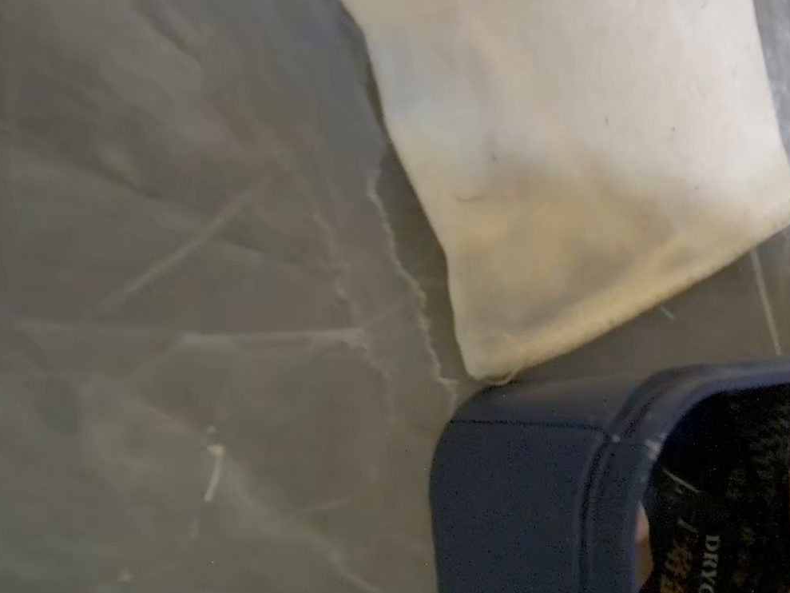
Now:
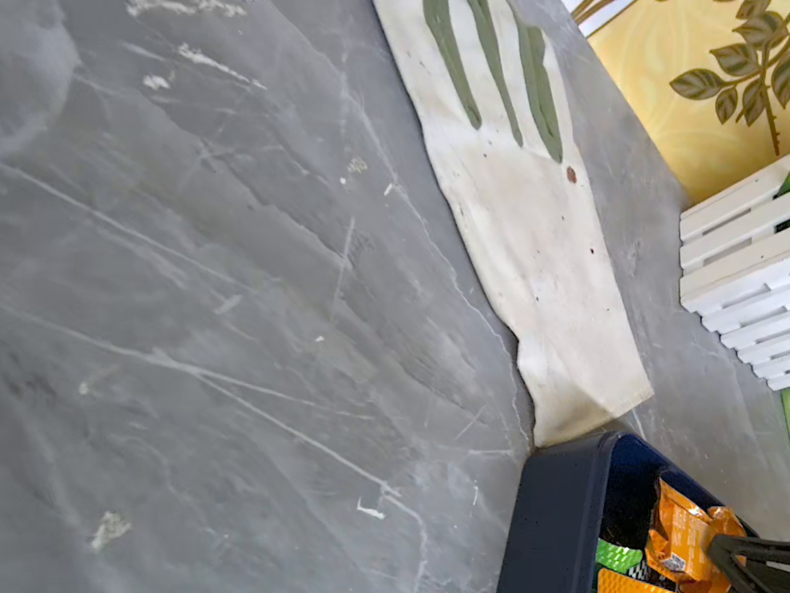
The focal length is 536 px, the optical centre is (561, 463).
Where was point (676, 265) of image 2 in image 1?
out of view
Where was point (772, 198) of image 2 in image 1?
out of view
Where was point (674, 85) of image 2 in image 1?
out of view
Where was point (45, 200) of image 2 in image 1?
out of view
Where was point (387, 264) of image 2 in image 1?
out of view
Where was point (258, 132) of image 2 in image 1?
out of view
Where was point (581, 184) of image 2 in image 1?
out of view
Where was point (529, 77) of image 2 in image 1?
out of view
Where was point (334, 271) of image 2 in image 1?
out of view
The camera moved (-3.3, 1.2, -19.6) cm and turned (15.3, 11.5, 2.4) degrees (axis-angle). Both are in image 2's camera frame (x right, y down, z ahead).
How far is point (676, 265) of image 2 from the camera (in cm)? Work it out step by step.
Same point in image 1: out of view, so can't triangulate
Depth by eye ≈ 47.4 cm
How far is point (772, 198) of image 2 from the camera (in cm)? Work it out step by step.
Same point in image 1: out of view, so can't triangulate
Depth by eye ≈ 43.4 cm
